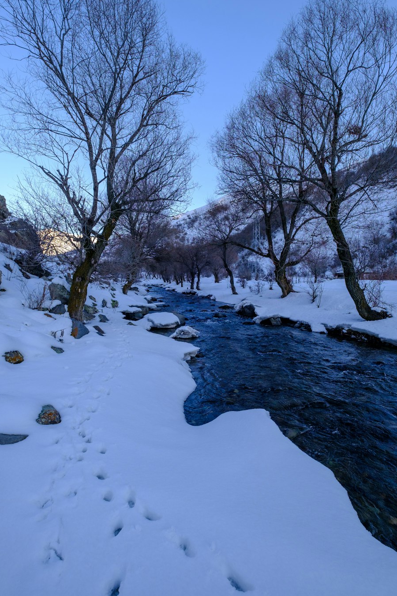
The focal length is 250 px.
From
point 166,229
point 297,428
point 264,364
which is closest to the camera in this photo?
point 297,428

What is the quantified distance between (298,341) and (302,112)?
8638mm

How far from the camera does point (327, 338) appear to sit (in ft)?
29.1

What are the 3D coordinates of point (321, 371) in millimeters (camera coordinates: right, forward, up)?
(2946, 5988, -1728)

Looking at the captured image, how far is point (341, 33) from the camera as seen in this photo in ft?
24.8

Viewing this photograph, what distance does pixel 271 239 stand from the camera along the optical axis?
15847 millimetres

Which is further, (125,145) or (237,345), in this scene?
(237,345)

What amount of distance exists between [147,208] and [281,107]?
22.8 ft

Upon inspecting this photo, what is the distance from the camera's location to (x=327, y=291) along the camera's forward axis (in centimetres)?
1254

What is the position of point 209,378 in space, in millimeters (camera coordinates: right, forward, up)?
(264, 5865, -1850)

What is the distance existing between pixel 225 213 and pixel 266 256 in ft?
24.0

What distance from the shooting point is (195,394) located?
5088 millimetres

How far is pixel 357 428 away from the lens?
3.78 metres

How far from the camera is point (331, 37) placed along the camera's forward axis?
764 centimetres

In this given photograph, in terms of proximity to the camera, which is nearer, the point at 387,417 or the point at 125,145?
the point at 387,417

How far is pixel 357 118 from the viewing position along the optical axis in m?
7.82

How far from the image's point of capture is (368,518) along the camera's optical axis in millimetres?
2408

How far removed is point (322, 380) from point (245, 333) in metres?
4.72

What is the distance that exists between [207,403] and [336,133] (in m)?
9.80

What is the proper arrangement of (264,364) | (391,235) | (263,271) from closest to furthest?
1. (264,364)
2. (391,235)
3. (263,271)

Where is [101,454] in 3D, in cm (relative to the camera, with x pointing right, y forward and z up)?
(-95, 251, -153)

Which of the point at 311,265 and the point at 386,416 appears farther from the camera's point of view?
the point at 311,265

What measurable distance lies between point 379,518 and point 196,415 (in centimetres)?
254
